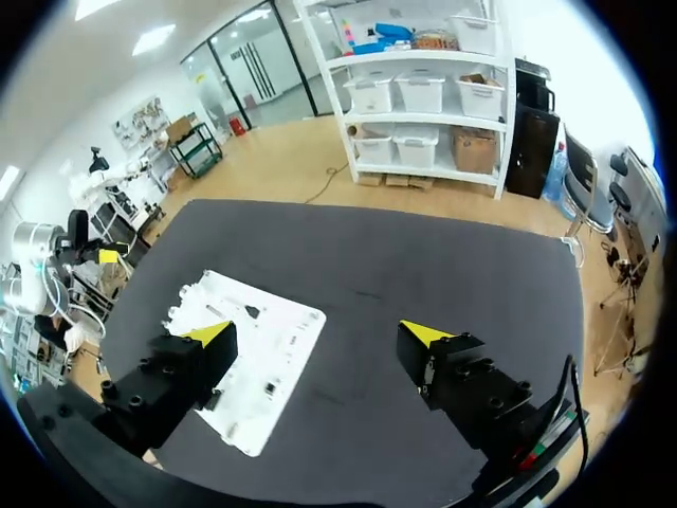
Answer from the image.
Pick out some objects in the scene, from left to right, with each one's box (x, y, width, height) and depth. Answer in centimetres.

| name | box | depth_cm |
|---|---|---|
| white plastic board | [164, 271, 162, 186] | 31.7 |
| cardboard box | [166, 116, 27, 28] | 219.7 |
| cardboard box | [167, 167, 23, 26] | 281.3 |
| green utility cart | [169, 123, 54, 56] | 247.5 |
| red container | [228, 117, 18, 20] | 299.4 |
| white plastic bin | [344, 71, 50, 42] | 103.8 |
| white plastic bin | [353, 128, 42, 37] | 131.6 |
| cardboard box | [358, 173, 25, 13] | 153.9 |
| cardboard box | [386, 175, 23, 11] | 145.6 |
| white plastic bin | [394, 125, 45, 43] | 116.9 |
| white plastic bin | [395, 69, 50, 44] | 89.9 |
| cardboard box | [408, 177, 26, 13] | 134.0 |
| cardboard box | [452, 127, 44, 47] | 102.7 |
| white plastic bin | [457, 79, 48, 42] | 75.9 |

